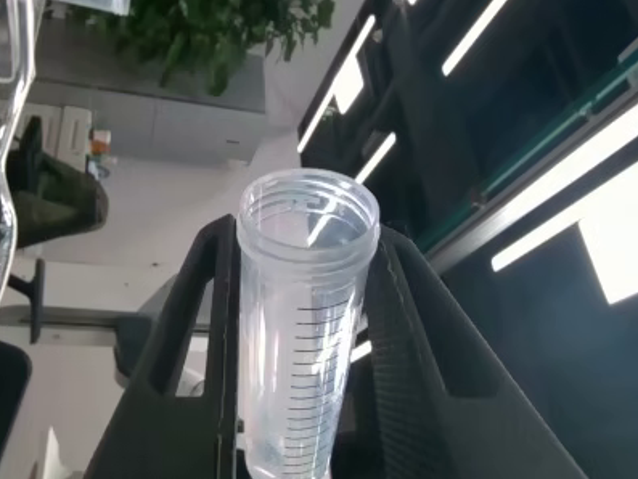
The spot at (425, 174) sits 443 cm from the camera.
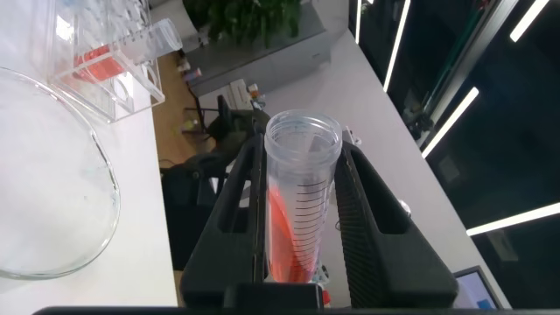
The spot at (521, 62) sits 302 cm from the camera.
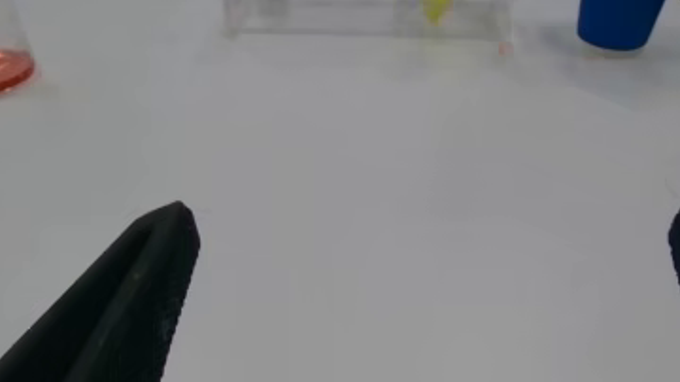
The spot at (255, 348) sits 28 cm from the camera.
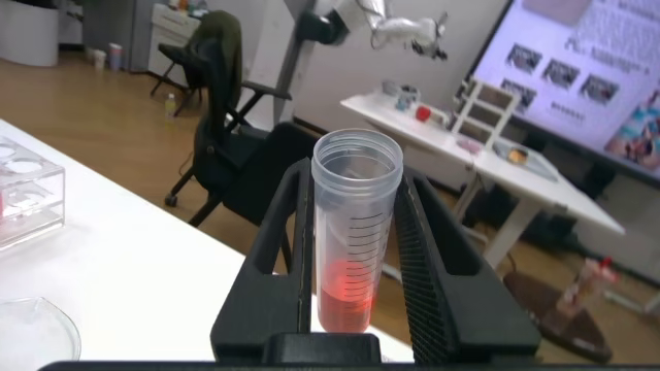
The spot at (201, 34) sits 260 cm from the camera.
